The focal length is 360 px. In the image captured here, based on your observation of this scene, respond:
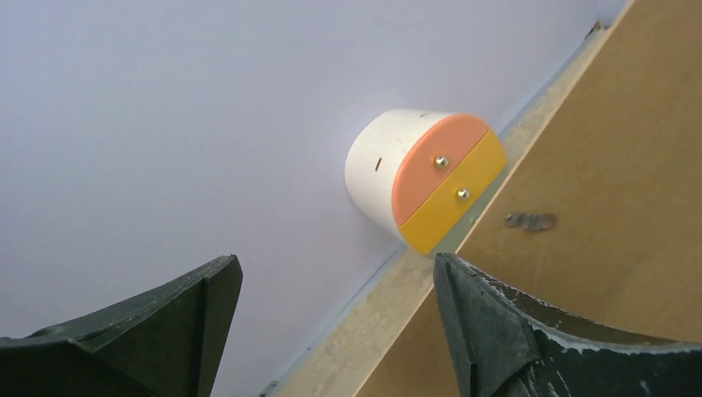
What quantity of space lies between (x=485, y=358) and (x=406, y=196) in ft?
1.431

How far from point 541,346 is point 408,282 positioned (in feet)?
2.088

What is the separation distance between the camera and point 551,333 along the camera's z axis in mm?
67

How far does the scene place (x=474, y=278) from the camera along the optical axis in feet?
0.364

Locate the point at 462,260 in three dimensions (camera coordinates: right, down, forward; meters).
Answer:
(0.039, 0.022, 0.130)

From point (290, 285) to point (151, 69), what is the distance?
16.62 inches

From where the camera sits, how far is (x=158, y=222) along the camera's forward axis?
536 millimetres

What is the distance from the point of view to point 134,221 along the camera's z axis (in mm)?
521

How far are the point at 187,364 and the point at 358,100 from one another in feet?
1.903

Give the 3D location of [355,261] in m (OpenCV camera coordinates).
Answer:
(-0.001, 0.123, 0.735)

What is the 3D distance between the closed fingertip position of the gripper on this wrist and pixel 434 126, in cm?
41.9

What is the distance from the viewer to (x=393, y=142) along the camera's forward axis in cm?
55.9

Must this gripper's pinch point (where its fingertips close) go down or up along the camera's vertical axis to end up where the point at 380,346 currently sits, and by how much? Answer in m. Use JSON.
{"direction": "down", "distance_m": 0.234}

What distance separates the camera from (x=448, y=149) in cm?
53.9

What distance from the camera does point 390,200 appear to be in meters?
0.531

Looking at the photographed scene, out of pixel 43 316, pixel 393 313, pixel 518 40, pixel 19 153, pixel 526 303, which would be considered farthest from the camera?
pixel 518 40

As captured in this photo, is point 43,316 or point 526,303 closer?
point 526,303

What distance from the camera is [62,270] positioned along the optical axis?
496 mm

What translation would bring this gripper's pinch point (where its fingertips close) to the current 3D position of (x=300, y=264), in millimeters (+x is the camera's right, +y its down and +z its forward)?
(-97, 93, 526)

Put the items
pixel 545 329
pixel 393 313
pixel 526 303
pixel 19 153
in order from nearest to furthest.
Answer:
pixel 545 329 < pixel 526 303 < pixel 19 153 < pixel 393 313

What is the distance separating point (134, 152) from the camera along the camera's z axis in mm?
497

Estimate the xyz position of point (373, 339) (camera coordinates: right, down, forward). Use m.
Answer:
(0.032, 0.252, 0.651)

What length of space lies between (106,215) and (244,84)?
0.274 metres

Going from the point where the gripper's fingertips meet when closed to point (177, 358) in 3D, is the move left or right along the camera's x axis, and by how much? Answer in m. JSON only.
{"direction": "left", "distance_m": 0.040}

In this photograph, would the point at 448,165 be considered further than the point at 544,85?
No

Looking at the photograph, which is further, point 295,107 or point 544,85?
point 544,85

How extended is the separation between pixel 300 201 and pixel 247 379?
37.5 cm
